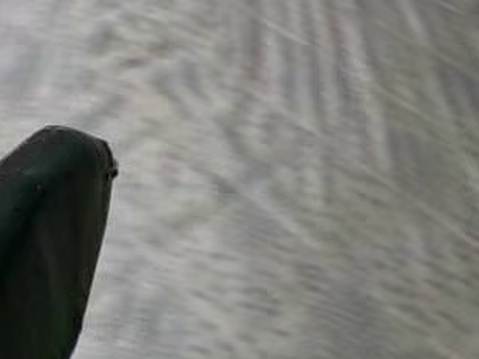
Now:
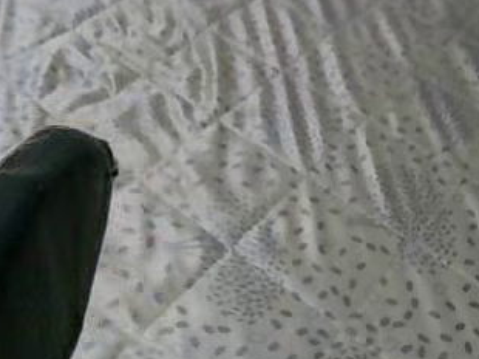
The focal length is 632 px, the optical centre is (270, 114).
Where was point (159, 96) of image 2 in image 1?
[195, 64]
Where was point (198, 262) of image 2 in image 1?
[213, 202]
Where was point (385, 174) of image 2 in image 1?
[394, 140]
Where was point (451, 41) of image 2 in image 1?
[476, 28]
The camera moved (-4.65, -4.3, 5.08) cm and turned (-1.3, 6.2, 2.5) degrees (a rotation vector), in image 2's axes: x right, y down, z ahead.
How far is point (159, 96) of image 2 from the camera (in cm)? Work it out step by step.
In image 1: (195, 64)
Lens distortion: small
Corrected for the turn = (195, 64) rotated by (1.3, -6.2, -2.5) degrees = (122, 53)
Disparity in y = 53 - 96 = -43 px
Pixels from centre = 53 - 114 = -61 px
Depth = (focal length * move down - pixels from centre * move ahead) / disparity = (632 * (-4.3) - (-61) * 5.08) / (-43) = (-2717.6 - (-309.88)) / (-43) = -2407.72 / (-43) = 56.0 cm
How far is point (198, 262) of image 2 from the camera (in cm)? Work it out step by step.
In image 1: (213, 202)
Lens distortion: small
Corrected for the turn = (213, 202) rotated by (1.3, -6.2, -2.5) degrees = (147, 193)
Disparity in y = 193 - 262 = -69 px
Pixels from centre = 193 - 114 = 79 px
Depth = (focal length * move down - pixels from centre * move ahead) / disparity = (632 * (-4.3) - 79 * 5.08) / (-69) = (-2717.6 - 401.32) / (-69) = -3118.92 / (-69) = 45.2 cm
